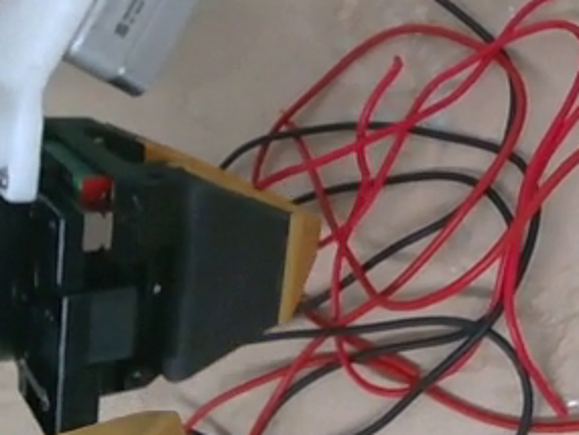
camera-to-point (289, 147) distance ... 32.4 cm
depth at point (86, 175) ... 20.5 cm
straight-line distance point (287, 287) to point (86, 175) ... 7.4 cm
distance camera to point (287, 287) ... 25.0 cm
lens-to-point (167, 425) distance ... 9.2 cm
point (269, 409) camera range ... 31.3 cm
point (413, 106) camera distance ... 28.9 cm
